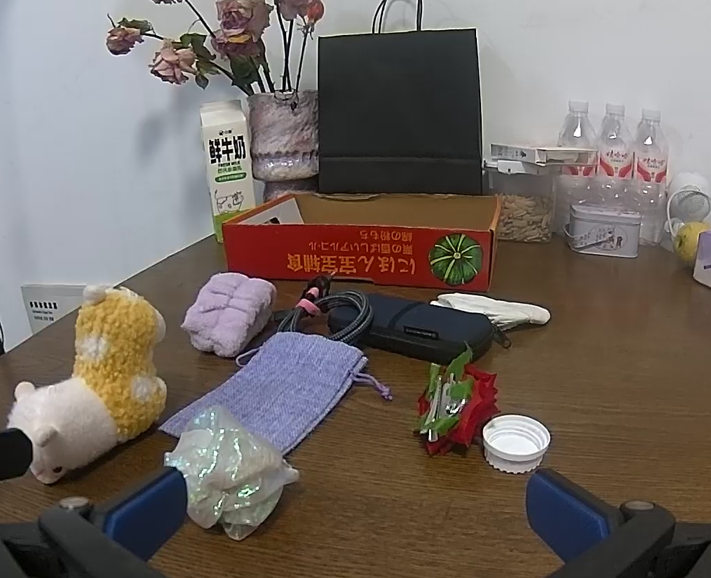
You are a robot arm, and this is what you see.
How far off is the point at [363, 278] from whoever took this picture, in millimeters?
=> about 603 mm
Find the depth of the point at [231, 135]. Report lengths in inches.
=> about 31.5 in
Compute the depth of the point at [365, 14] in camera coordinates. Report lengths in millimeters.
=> about 820 mm
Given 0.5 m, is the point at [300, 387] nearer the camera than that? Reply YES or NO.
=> YES
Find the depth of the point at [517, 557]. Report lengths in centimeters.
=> about 22.1 cm
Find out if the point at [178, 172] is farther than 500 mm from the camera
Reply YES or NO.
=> YES
